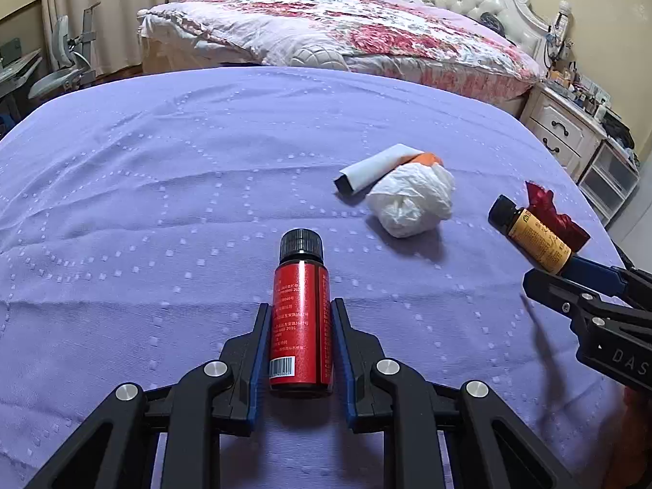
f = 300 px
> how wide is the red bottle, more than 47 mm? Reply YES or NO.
NO
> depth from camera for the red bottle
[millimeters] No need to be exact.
Around 103 mm.
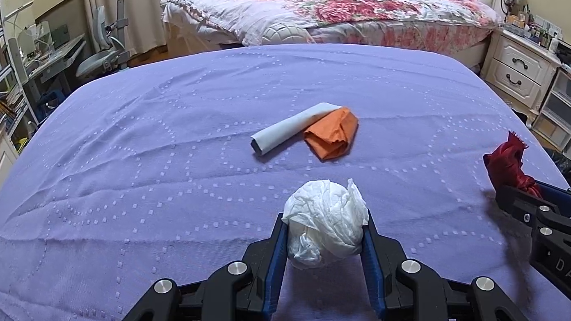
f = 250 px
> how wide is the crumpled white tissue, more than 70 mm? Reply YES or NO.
NO
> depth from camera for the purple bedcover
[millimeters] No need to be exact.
Around 205 mm.
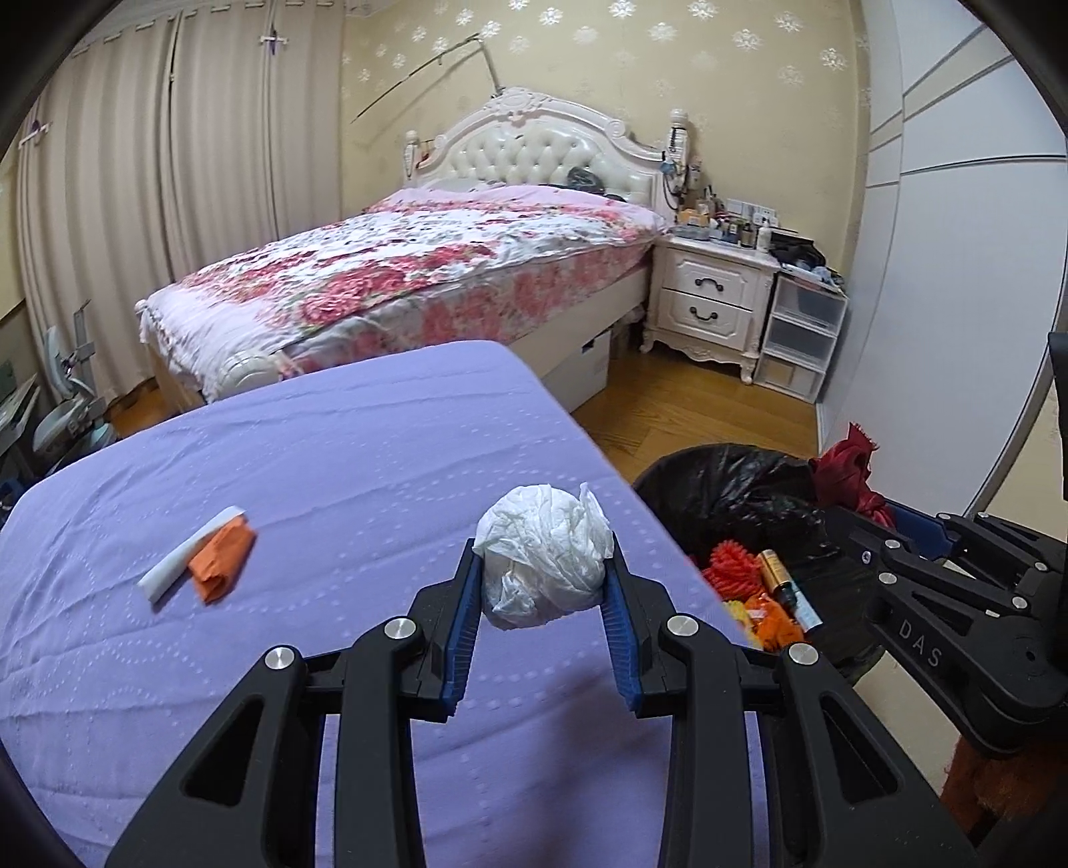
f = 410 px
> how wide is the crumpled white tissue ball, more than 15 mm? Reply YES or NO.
YES
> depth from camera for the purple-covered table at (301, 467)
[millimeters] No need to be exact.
Around 256 mm.
